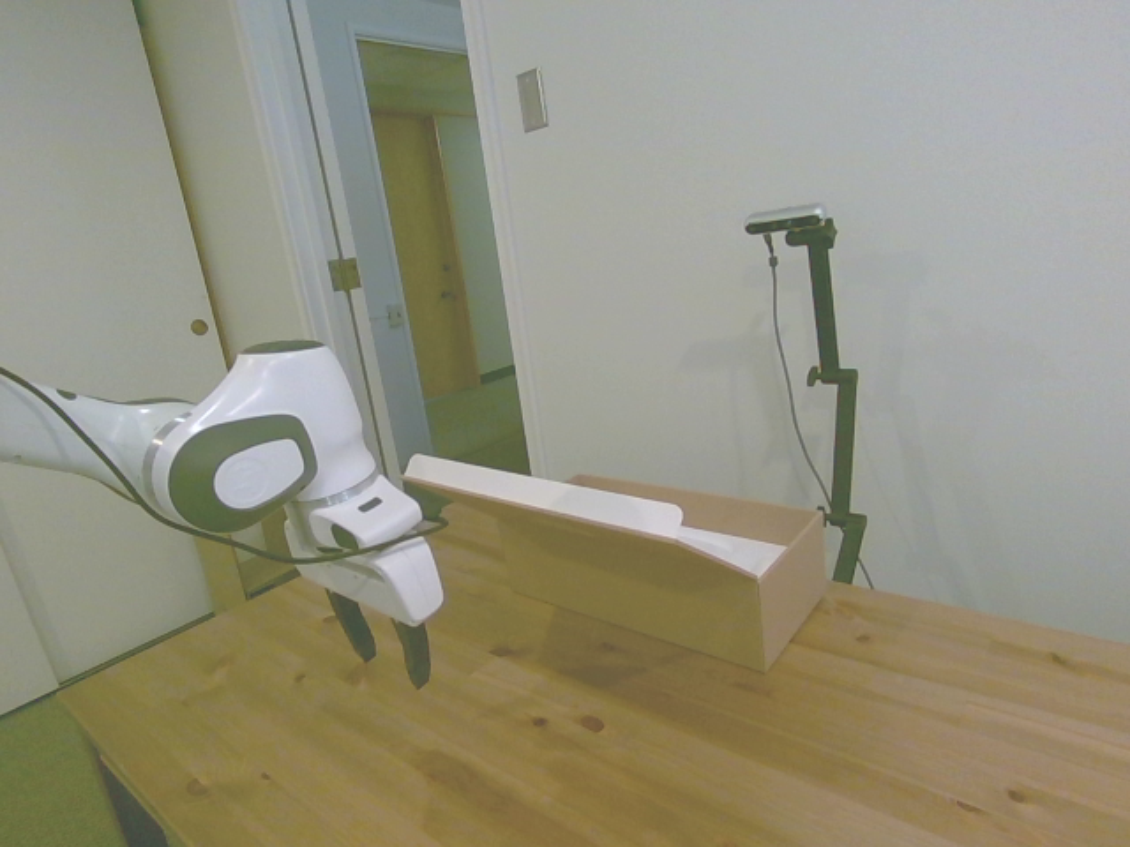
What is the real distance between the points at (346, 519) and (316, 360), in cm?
13.6
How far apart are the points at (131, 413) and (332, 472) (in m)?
0.169
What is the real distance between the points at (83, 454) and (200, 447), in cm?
12.1
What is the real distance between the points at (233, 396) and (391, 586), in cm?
20.6
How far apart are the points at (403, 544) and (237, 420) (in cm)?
16.9
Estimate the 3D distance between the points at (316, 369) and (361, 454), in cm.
8.7
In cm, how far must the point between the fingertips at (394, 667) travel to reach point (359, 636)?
5.0
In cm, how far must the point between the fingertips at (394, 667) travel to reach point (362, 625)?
5.5
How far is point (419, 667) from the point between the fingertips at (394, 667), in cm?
5.6
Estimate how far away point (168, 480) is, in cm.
51.1
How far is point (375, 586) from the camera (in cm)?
62.9
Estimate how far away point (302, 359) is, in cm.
57.3
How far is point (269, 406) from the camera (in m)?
0.554
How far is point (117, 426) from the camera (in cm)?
57.0
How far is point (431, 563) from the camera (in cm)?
61.5
